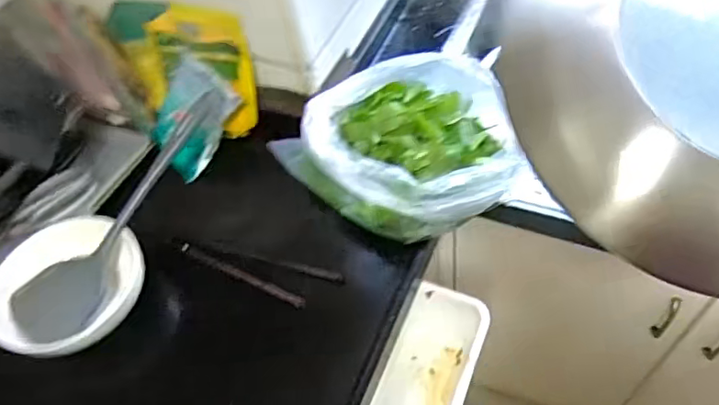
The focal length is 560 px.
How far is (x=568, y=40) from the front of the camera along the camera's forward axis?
366 mm

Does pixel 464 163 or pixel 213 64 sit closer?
pixel 464 163

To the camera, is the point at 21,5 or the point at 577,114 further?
the point at 21,5

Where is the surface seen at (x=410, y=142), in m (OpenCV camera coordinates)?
(0.061, -0.068, 0.640)

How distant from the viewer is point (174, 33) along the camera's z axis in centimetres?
71.8

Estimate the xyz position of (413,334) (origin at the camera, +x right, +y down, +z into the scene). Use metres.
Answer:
(0.076, 0.178, 0.759)

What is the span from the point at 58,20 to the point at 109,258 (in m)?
0.29

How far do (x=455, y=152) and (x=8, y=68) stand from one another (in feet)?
1.53

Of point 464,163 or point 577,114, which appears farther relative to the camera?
point 464,163

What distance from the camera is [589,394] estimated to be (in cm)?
116.2

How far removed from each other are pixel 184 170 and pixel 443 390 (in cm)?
43.8

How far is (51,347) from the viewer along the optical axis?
60.7cm

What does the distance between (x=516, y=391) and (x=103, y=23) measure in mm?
1047

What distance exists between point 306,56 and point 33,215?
0.38m

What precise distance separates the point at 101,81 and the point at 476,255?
2.584ft

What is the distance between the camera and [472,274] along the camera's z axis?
1.21 meters

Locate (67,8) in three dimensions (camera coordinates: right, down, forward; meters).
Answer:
(-0.338, -0.227, 0.696)

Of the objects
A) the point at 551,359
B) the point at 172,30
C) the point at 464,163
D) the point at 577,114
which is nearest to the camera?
the point at 577,114

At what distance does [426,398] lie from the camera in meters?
0.73

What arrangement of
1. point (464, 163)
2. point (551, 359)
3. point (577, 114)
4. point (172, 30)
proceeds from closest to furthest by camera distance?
point (577, 114) → point (464, 163) → point (172, 30) → point (551, 359)

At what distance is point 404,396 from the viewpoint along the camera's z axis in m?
0.74

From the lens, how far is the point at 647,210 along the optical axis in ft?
1.28

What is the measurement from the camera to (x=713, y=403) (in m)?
0.98
